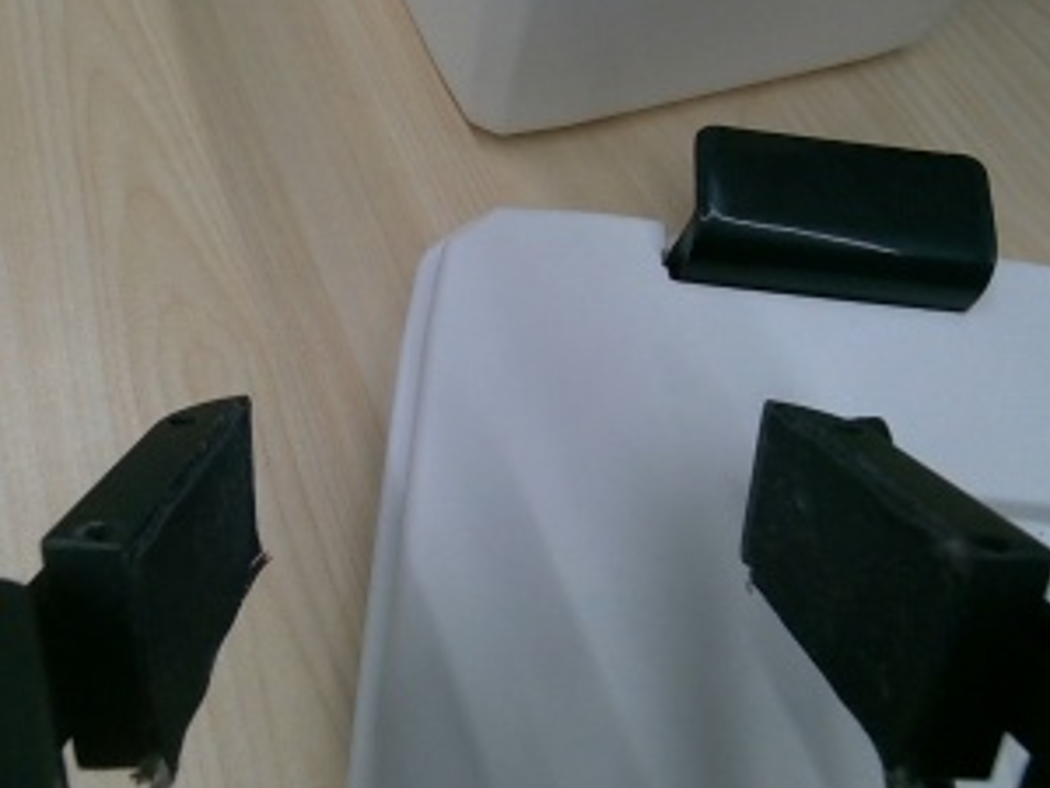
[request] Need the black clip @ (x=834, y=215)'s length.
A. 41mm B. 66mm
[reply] B
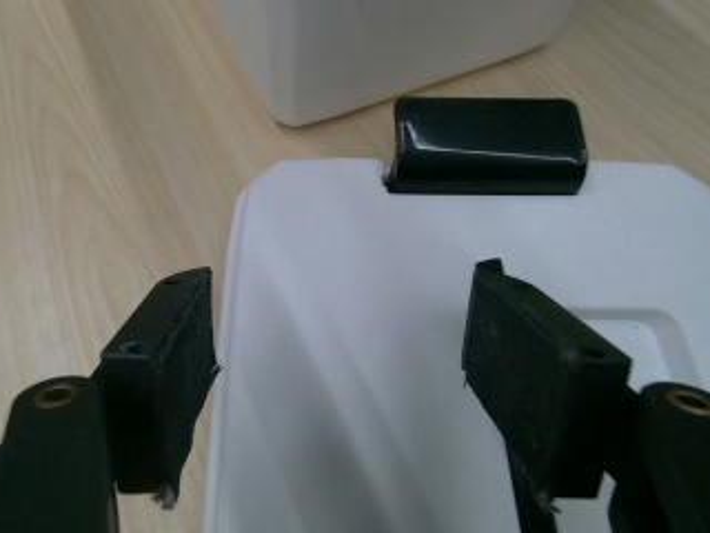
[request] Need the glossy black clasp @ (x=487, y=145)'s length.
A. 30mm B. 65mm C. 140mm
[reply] B
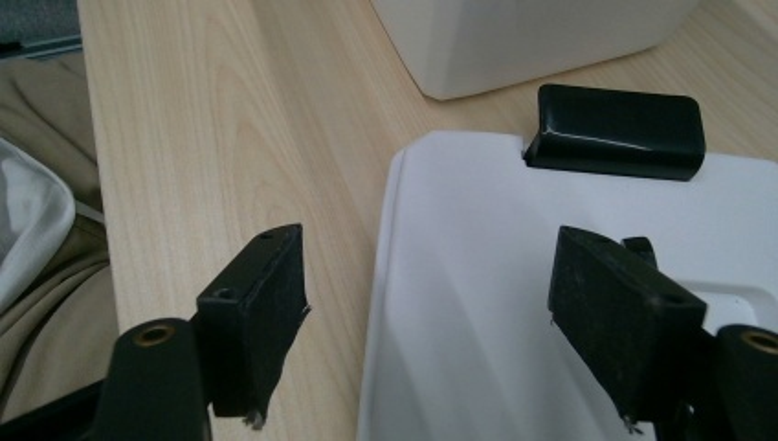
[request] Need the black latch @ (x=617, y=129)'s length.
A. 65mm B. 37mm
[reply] A
